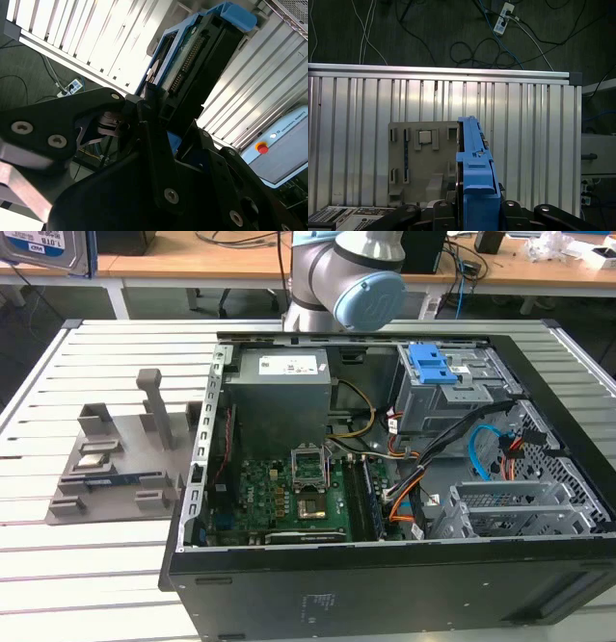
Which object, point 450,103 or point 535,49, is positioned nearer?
point 450,103

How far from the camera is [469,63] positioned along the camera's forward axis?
1.394 m

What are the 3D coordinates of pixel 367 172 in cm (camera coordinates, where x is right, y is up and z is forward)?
(-25.7, -15.1, 52.2)

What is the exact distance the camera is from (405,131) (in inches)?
19.86

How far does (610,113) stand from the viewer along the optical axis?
1425mm

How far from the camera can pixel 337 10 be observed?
4.528 ft

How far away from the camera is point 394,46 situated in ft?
4.523

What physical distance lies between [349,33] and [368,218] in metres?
1.392

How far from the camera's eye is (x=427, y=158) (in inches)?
20.45

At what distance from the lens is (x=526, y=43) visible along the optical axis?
4.631 feet

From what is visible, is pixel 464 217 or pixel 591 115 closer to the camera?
pixel 464 217

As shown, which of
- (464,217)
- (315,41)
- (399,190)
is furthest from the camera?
(315,41)

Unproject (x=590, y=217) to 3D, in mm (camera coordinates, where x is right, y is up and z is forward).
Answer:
(956, -737, 1390)

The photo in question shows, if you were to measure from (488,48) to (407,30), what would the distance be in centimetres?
60.5

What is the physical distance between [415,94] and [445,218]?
0.469 meters

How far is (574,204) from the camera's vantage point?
0.537 m

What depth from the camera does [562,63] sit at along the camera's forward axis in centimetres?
141.9

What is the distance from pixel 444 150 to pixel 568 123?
0.359 m

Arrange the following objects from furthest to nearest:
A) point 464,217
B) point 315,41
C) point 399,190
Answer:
point 315,41 > point 399,190 > point 464,217

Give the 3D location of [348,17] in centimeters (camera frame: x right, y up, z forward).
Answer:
(-82.0, 73.2, 137.9)

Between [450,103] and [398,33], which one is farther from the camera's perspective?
[398,33]

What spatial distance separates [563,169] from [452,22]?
125.0 cm

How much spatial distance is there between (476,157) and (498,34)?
1441mm
